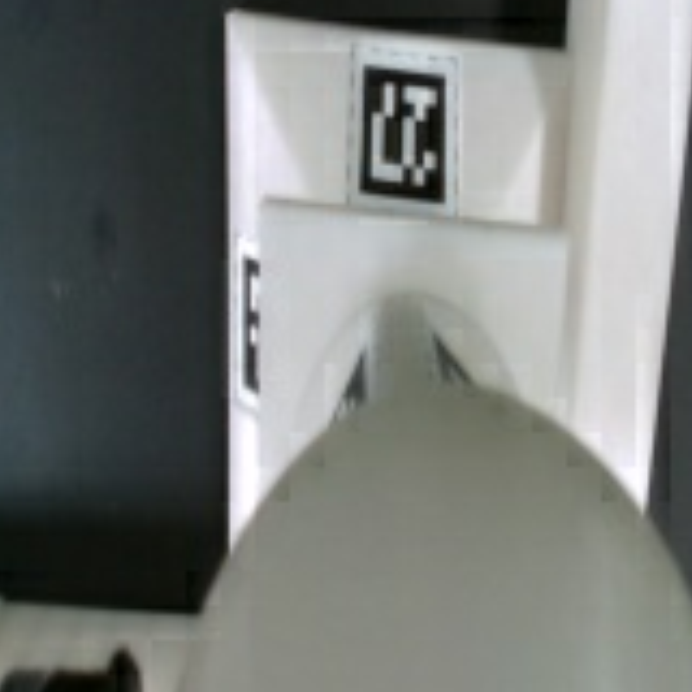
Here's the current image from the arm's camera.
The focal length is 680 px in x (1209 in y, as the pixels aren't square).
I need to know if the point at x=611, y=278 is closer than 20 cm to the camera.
yes
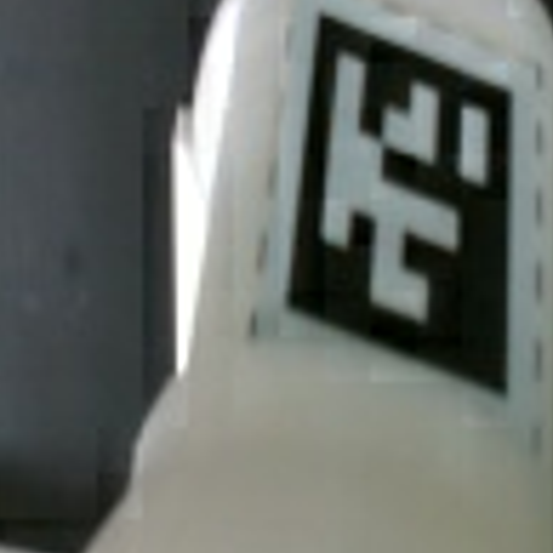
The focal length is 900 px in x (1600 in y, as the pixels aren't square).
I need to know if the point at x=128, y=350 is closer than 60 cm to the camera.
yes
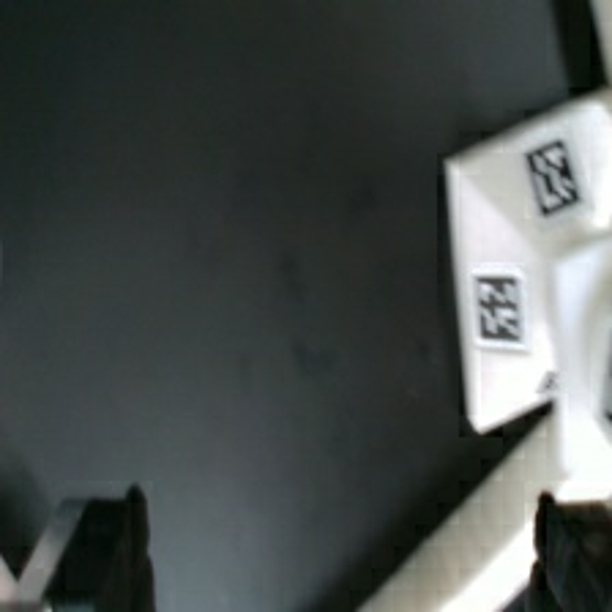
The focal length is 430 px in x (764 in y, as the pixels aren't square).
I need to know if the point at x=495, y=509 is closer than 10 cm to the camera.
no
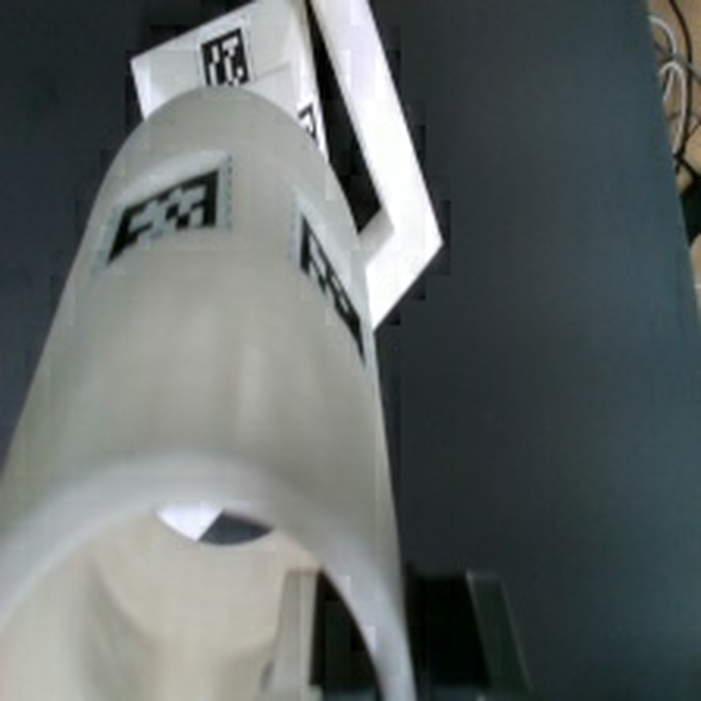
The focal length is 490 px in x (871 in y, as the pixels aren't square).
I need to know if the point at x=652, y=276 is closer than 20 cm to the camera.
no
